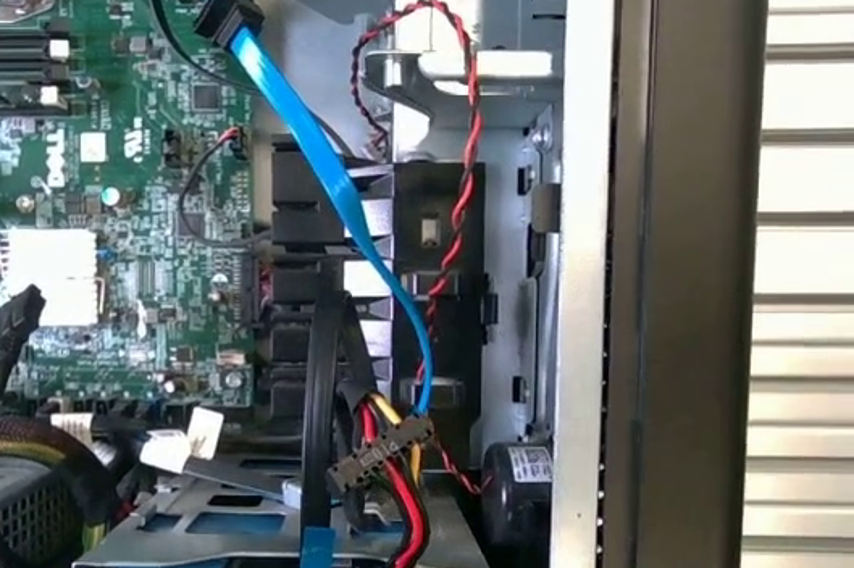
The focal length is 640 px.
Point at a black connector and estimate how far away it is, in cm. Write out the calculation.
Location: (230, 13)
Edges: (202, 7), (256, 33)
Span in the image = sqrt((256 - 202)^2 + (33 - 7)^2) = 60 px
Actual span ≈ 1.5 cm
Depth = focal length * actual span / span in the image = 640 * 1.5 / 60 = 16.0 cm
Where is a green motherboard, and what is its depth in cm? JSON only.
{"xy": [60, 196], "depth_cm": 29.7}
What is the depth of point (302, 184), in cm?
21.9
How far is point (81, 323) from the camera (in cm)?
29.7
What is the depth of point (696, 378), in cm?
14.4
